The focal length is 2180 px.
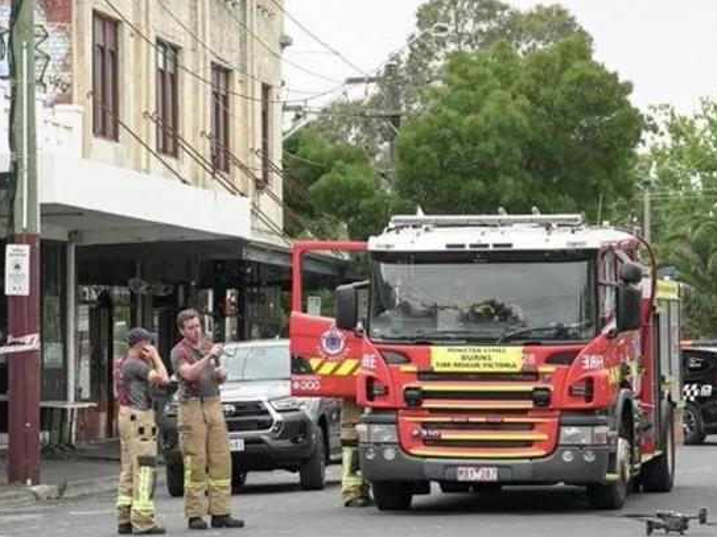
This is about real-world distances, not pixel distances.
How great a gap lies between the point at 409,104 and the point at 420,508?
179ft

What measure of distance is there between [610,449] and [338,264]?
61.4 ft

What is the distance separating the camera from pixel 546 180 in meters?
54.8

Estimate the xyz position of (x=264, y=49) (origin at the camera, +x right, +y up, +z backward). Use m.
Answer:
(-2.03, 4.74, -47.23)

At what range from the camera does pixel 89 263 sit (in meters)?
37.6

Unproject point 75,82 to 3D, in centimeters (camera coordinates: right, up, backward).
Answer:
(-462, 304, -3564)

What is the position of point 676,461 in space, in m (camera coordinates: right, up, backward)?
(4.51, -2.73, -30.92)

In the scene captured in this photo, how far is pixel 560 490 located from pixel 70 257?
43.1 ft

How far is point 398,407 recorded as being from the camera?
65.5 ft

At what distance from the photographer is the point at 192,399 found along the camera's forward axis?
19.3 m

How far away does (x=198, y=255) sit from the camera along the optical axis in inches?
1498

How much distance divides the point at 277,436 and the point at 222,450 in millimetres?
5500

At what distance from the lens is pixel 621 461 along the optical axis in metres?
20.4

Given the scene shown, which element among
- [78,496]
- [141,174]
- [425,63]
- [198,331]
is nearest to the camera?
[198,331]

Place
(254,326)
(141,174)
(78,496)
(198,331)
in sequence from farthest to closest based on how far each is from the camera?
(254,326)
(141,174)
(78,496)
(198,331)

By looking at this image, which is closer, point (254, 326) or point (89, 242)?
point (89, 242)

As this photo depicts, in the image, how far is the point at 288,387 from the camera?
2569cm

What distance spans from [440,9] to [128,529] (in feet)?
198

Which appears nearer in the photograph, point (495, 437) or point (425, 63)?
point (495, 437)

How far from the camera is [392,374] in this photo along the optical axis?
20.0 m

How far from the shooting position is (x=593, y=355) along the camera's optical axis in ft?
64.7

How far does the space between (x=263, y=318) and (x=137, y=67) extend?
31.5 feet
